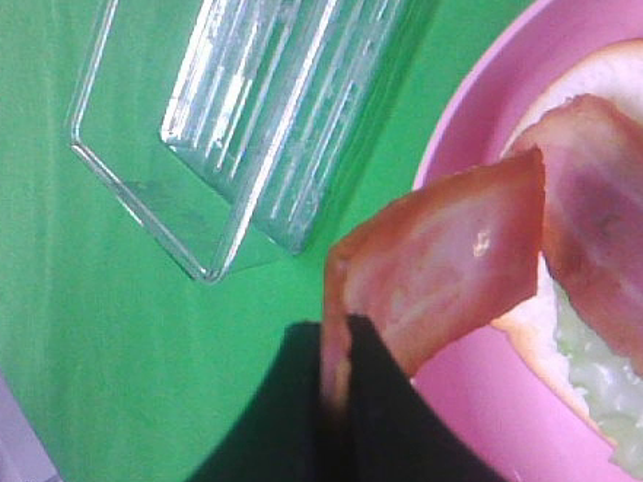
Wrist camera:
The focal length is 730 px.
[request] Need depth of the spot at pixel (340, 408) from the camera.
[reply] ~3.8 in.
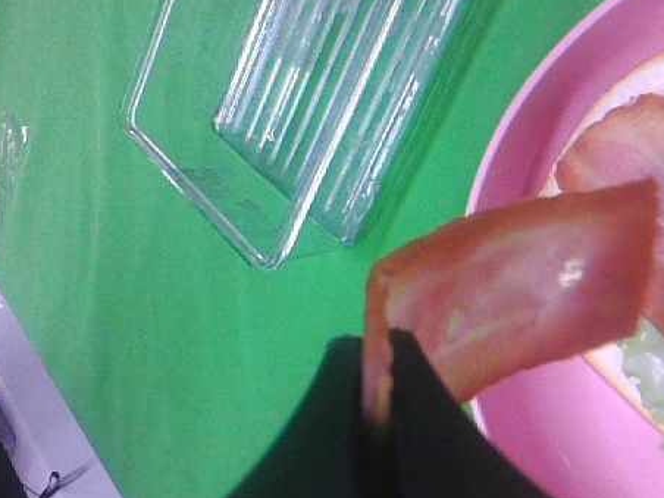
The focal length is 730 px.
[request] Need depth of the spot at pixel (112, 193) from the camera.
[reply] ~17.6 in.
